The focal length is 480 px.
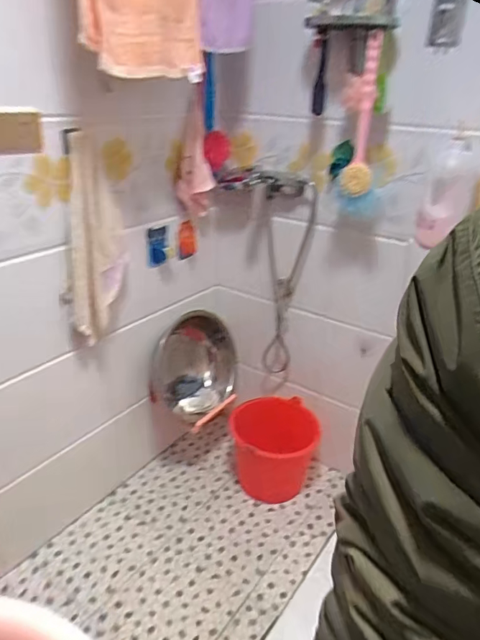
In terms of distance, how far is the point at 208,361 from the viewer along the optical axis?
175.0cm

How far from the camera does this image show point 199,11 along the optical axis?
46.45 inches

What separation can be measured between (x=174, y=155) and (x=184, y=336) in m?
0.610

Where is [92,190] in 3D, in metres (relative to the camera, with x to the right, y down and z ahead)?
(-0.385, -0.337, 1.249)

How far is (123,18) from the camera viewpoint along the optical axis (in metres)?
1.003

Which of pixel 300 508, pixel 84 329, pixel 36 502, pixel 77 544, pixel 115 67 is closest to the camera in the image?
pixel 115 67

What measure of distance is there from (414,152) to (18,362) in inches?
49.46

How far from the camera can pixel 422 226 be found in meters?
1.220

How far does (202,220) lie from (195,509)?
3.179ft

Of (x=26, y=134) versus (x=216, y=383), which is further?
(x=216, y=383)

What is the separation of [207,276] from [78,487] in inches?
42.59

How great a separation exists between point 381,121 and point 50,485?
1.810m

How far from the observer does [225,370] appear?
1760 millimetres

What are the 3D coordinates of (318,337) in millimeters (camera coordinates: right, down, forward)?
(272, 61, 1657)

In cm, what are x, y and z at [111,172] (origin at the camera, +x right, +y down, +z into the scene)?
(-35.4, -40.5, 131.4)

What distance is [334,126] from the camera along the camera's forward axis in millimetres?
1454

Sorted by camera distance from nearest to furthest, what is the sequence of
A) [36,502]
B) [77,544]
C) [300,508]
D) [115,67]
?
[115,67] < [77,544] < [300,508] < [36,502]

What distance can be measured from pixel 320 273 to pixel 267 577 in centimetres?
94.0

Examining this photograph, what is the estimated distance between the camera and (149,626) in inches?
48.74

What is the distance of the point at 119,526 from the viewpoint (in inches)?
59.54

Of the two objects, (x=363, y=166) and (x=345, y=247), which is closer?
(x=363, y=166)

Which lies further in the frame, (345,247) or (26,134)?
(345,247)

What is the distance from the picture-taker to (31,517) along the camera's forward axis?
6.165ft
